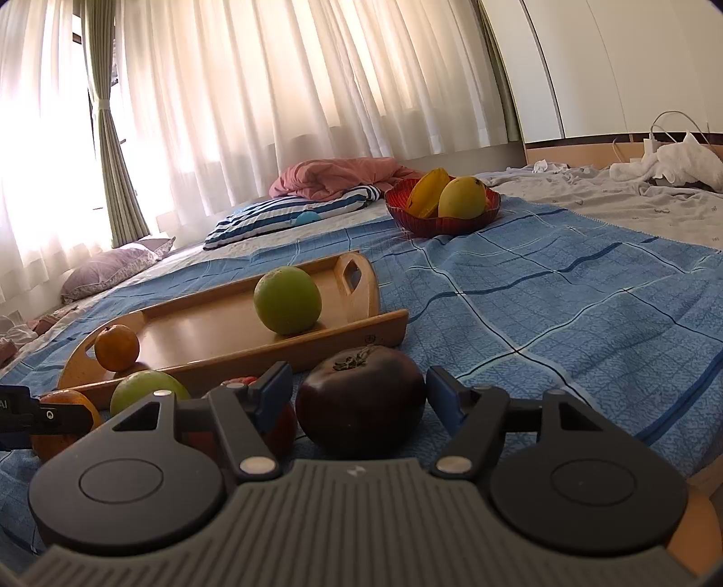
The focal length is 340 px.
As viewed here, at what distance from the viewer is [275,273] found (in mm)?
290

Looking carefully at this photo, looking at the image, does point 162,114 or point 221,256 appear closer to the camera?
point 221,256

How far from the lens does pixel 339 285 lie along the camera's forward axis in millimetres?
398

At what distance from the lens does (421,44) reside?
59.59 inches

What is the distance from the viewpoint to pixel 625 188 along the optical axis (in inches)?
22.12

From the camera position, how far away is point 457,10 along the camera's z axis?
4.714ft

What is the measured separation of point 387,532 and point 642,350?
0.180 metres

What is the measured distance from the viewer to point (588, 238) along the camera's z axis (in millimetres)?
342

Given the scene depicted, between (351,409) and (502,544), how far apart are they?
0.271 ft

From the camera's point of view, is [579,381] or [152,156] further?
[152,156]

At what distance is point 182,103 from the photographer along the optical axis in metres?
1.513

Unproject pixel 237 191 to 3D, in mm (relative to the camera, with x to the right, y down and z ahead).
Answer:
(-662, -528, 1726)

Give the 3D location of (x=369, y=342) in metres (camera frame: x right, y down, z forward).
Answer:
(0.008, 0.041, 0.245)

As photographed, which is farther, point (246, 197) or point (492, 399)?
point (246, 197)

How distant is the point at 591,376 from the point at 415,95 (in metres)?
1.855

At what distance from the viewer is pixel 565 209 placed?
0.489m

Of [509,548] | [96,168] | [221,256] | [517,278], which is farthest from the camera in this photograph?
[96,168]

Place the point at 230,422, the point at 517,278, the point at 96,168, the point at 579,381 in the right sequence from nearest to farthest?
1. the point at 230,422
2. the point at 579,381
3. the point at 517,278
4. the point at 96,168

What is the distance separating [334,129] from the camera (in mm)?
1691

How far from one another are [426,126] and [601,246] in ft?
5.273

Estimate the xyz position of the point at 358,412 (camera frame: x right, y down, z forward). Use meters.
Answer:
(0.000, 0.044, 0.114)

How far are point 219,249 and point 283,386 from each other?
1221 mm

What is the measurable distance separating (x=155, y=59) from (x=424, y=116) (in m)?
1.652
